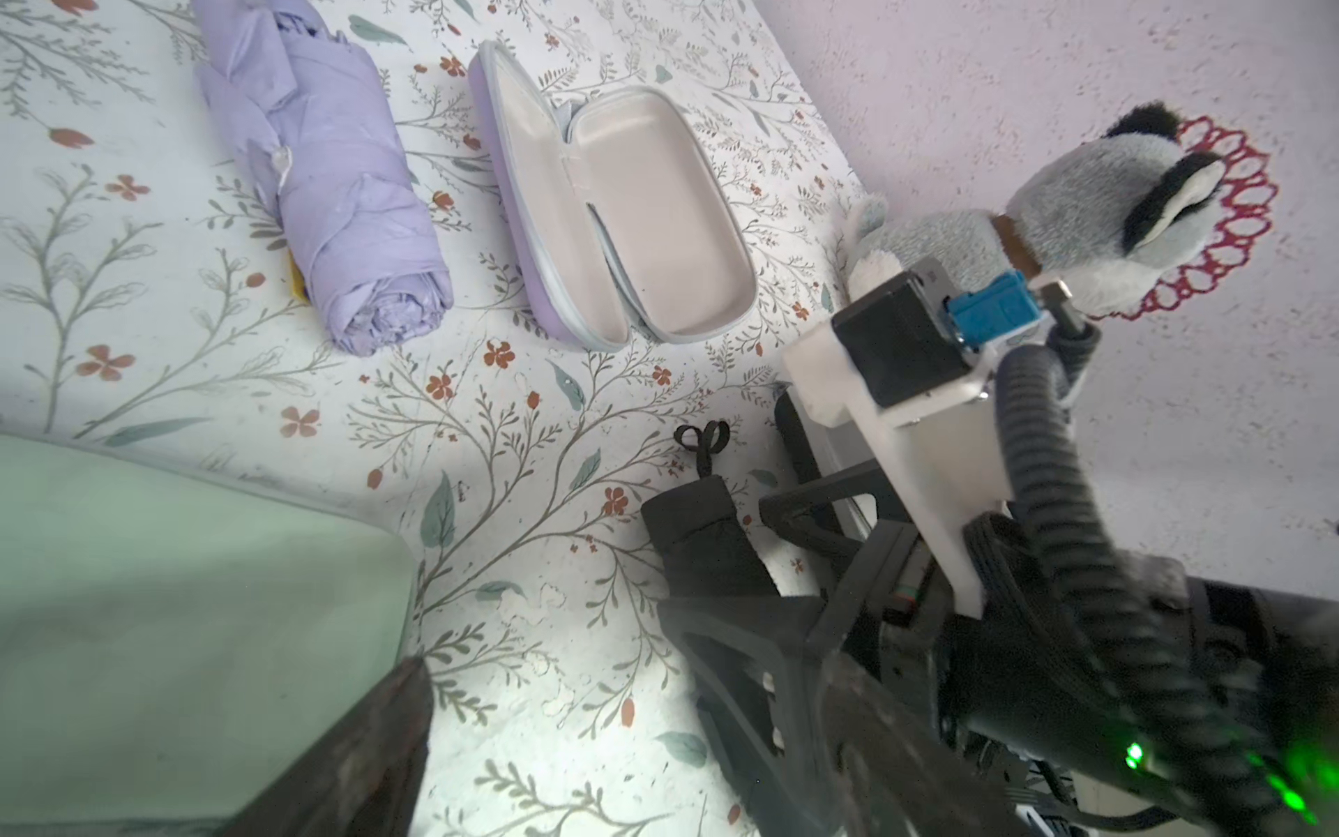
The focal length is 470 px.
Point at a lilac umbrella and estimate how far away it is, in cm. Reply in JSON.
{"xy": [290, 85], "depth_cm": 19.1}
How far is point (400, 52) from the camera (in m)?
0.287
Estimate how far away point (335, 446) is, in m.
0.193
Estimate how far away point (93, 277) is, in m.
0.174
